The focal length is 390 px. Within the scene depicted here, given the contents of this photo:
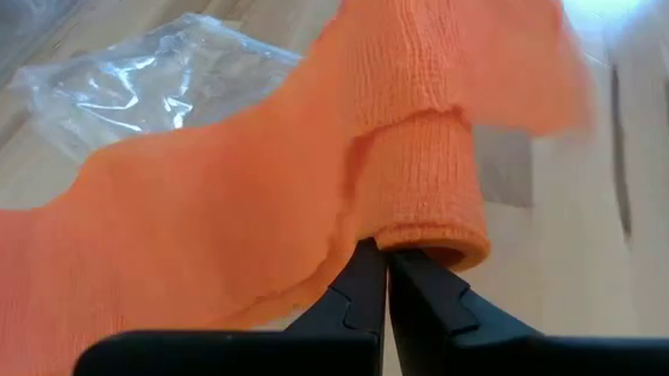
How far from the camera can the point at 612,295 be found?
0.599 ft

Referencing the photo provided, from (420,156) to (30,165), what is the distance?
26.8 cm

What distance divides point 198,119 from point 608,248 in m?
0.257

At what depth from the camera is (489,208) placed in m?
0.212

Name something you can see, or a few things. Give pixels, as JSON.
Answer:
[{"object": "crumpled clear wrapper", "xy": [150, 74]}]

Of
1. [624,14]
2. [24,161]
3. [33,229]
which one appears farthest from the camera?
[624,14]

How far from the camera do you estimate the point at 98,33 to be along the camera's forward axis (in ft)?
1.078

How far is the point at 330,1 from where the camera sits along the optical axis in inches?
13.03

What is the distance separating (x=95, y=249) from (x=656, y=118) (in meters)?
0.339

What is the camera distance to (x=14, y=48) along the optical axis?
31.4 cm

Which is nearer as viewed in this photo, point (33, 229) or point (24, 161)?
point (33, 229)

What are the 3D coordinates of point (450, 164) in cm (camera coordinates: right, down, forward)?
(3.2, -0.6, 10.5)

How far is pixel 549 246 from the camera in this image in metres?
0.198

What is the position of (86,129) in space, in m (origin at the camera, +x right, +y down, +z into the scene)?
(-0.173, -0.041, 0.268)

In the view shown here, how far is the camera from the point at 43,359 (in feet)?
0.604

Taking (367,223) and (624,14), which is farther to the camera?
(624,14)

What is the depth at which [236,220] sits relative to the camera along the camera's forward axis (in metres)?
0.204

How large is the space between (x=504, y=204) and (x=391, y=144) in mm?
130
